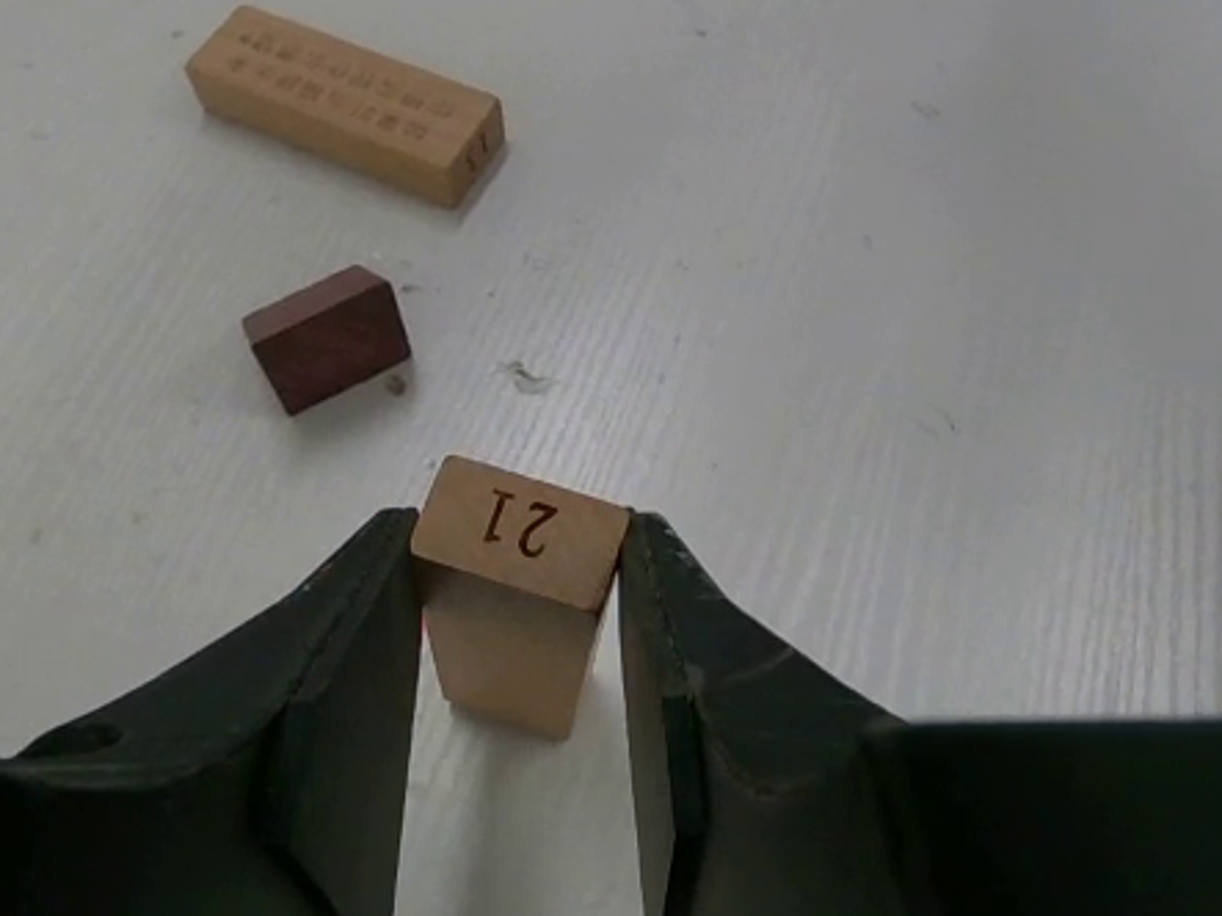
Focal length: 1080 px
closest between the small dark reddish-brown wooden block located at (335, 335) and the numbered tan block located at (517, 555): numbered tan block
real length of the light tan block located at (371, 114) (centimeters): 8
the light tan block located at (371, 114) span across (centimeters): 3
